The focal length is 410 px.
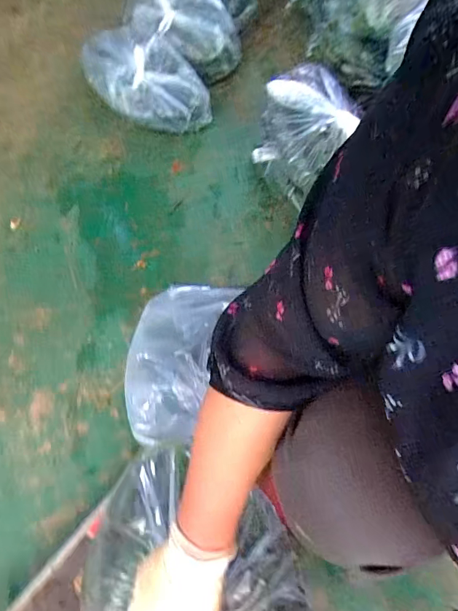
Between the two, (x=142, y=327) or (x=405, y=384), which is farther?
(x=142, y=327)

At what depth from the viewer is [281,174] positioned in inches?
33.32

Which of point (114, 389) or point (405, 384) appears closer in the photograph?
point (405, 384)

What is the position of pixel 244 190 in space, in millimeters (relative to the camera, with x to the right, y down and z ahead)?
(35, -263, 930)

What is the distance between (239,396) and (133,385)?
0.369 meters

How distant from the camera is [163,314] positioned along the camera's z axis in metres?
0.740

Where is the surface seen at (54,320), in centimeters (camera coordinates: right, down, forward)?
(-33.5, 2.8, 78.7)

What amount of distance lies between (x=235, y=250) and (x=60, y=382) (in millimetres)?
439

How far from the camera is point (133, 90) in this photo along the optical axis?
0.902 metres

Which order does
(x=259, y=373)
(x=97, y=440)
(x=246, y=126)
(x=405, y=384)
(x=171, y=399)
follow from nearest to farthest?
(x=405, y=384) → (x=259, y=373) → (x=171, y=399) → (x=97, y=440) → (x=246, y=126)

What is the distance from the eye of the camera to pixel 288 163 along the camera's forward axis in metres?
0.811

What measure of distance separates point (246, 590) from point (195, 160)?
32.68 inches

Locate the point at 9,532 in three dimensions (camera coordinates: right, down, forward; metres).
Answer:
(-0.357, 0.370, 0.669)

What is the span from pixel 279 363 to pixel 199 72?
91.4 cm

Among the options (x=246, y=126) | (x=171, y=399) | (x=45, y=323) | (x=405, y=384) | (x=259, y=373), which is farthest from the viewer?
(x=246, y=126)

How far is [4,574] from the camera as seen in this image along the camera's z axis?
64.6 cm

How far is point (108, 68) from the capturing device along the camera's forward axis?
3.161 ft

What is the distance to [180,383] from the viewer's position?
63.5 cm

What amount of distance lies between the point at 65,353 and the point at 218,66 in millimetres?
797

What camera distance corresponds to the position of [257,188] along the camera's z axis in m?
0.920

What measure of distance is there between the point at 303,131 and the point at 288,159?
63 millimetres

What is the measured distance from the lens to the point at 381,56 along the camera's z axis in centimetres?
85.5

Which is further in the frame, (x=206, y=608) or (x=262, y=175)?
(x=262, y=175)
